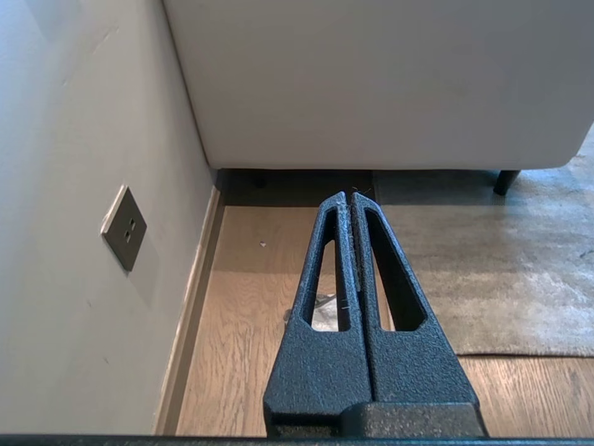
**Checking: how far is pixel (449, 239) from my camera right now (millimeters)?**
~958 mm

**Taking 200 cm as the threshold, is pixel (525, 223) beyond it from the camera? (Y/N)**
N

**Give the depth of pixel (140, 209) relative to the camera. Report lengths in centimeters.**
~59.9 cm

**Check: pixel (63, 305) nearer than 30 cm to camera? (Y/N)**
N

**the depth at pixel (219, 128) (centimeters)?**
~86.1 cm

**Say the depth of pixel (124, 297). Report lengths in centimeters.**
~56.0 cm

